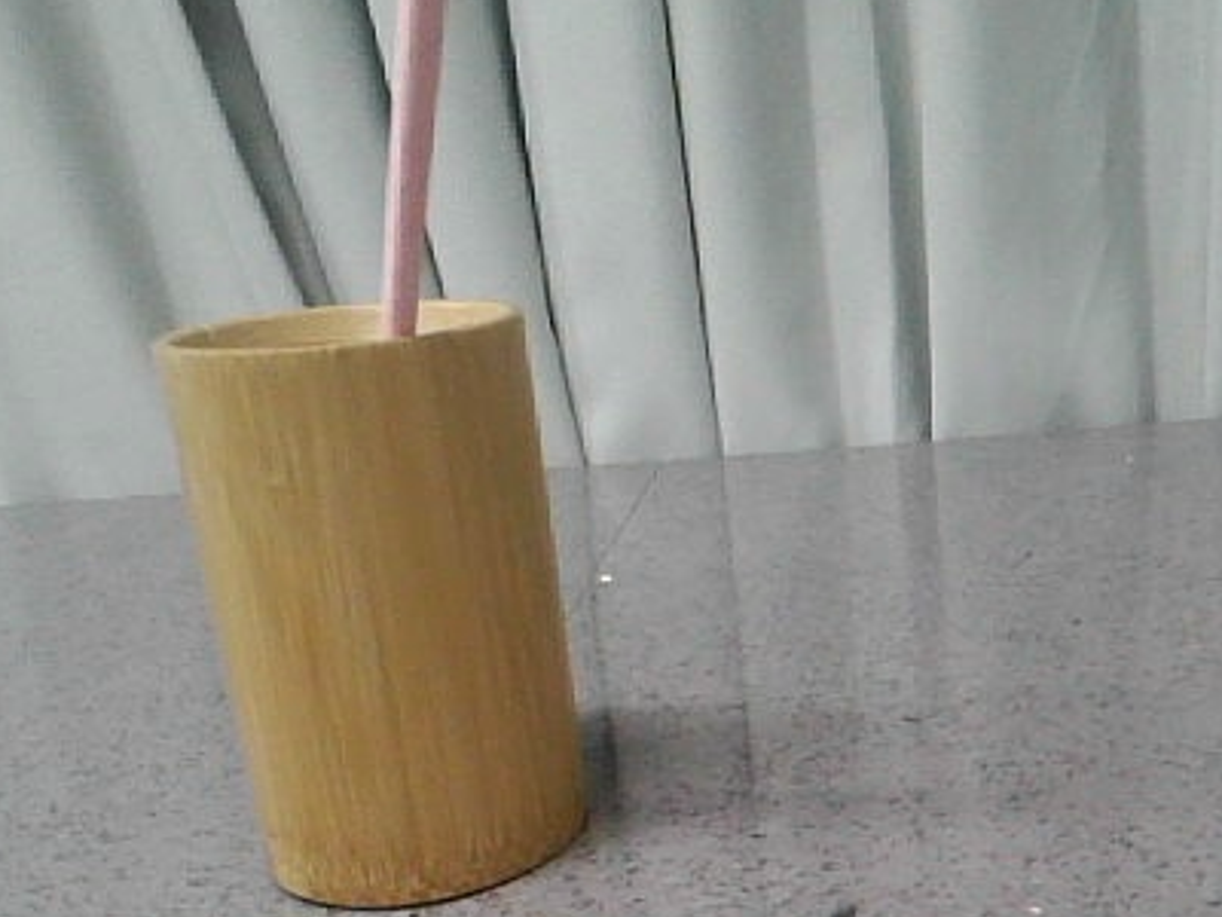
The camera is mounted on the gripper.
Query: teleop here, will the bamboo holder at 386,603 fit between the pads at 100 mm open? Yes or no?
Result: yes
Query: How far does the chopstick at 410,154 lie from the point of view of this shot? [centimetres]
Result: 29.2
